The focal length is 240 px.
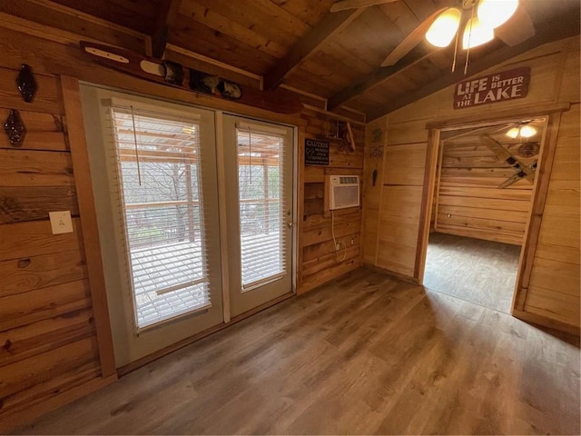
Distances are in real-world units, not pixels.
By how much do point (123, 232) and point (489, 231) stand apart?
6836 mm

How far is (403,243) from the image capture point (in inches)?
125

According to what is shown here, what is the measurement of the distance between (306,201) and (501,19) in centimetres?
193

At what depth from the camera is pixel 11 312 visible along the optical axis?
4.18 ft

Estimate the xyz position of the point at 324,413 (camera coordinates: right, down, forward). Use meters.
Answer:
(0.20, 1.15, 1.41)

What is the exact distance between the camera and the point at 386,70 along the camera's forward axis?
7.47 ft

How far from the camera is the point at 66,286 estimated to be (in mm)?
1412

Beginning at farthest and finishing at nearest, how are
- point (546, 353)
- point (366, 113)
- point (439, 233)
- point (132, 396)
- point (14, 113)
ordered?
point (439, 233), point (366, 113), point (546, 353), point (132, 396), point (14, 113)

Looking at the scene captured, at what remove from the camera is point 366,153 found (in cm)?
339

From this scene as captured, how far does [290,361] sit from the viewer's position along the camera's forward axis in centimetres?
181

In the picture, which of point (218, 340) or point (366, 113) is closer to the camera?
point (218, 340)

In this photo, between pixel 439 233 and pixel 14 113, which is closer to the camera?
pixel 14 113

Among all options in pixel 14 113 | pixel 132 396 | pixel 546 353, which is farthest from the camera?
pixel 546 353

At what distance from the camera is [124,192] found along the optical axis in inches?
60.4

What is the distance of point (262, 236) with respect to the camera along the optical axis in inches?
93.2

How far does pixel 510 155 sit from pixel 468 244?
195cm

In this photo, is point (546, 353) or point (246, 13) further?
point (546, 353)

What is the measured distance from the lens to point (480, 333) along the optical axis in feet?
7.07

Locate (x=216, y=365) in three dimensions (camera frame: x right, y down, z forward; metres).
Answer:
(-0.54, 1.08, 1.76)

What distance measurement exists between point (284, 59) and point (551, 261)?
2962 mm

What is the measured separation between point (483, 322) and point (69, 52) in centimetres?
373

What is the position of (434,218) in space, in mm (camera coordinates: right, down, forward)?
(3760, 12, 6266)

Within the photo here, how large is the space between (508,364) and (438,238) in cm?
429
